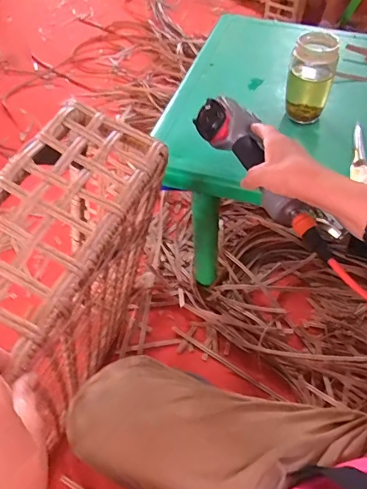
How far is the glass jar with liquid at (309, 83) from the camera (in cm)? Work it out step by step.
Edges: (321, 30), (301, 124)
Physical size ≈ 17.5 cm
Size in pixels = sqrt((321 - 301)^2 + (124 - 30)^2) = 96 px
Focal length ≈ 400 px
Distance = focal length * physical size / size in pixels = 400 * 17.5 / 96 = 72.9 cm
